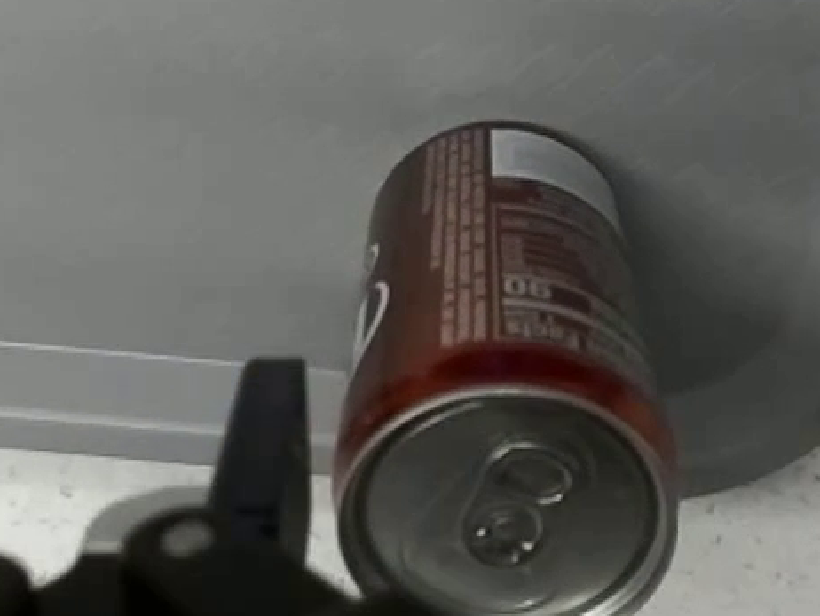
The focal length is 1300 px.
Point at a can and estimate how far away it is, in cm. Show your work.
Position in the image: (499, 343)
Edge pixels: (348, 385), (654, 385)
Span in the image = 654 - 348 = 306 px
True span ~ 5.0 cm
Distance = focal length * true span / span in the image = 1300 * 5.0 / 306 = 21.2 cm
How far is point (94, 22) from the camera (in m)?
0.278
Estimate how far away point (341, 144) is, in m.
0.289
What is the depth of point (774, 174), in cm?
28.8
